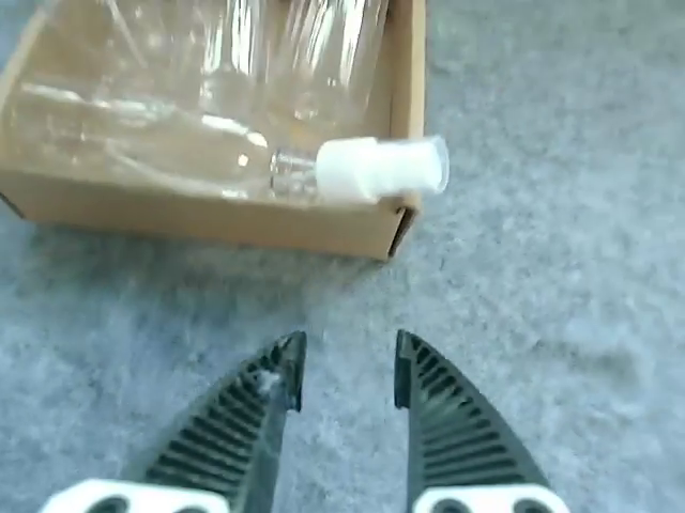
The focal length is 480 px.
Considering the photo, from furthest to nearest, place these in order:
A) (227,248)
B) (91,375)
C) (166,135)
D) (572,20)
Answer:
(572,20) > (166,135) > (227,248) > (91,375)

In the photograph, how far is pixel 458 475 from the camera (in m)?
0.082

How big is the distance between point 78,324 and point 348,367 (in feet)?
0.329

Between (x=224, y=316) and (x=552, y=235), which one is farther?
(x=552, y=235)

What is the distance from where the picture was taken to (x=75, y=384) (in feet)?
0.553

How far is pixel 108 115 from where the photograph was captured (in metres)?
0.217

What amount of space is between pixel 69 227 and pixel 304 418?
0.400ft

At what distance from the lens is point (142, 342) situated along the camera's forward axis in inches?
6.97

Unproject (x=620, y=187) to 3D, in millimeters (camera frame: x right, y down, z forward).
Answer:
(125, -33, 228)

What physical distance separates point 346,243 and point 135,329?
0.085 metres

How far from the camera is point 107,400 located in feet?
0.548

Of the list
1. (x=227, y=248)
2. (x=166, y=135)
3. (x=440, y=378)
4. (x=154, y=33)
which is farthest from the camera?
(x=154, y=33)

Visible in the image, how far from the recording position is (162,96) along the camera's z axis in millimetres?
226

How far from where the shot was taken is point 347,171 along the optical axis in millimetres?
159

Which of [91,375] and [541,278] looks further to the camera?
[541,278]

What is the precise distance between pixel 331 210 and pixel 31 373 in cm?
11.9

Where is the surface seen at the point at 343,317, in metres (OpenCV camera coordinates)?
(-0.005, 0.024, 0.188)

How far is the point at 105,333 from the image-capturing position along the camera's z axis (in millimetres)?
177

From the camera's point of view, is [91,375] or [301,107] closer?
[91,375]

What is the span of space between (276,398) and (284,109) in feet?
0.533

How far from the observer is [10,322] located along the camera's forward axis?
176 millimetres

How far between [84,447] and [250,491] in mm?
109

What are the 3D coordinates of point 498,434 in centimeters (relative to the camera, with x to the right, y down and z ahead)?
(2.7, 3.3, 9.0)
